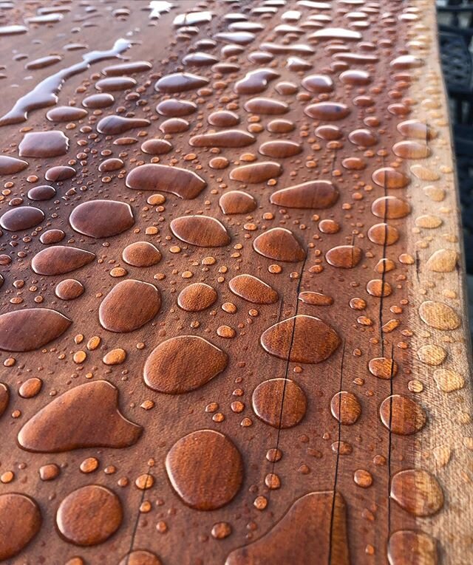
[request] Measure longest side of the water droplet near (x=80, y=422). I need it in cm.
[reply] 1.9 cm
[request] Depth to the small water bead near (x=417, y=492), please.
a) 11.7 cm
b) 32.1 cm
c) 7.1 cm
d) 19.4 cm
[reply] a
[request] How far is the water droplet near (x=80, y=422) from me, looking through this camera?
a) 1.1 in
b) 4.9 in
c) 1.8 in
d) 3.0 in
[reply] b
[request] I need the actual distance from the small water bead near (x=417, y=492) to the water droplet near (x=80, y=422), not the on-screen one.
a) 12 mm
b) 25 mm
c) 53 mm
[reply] c
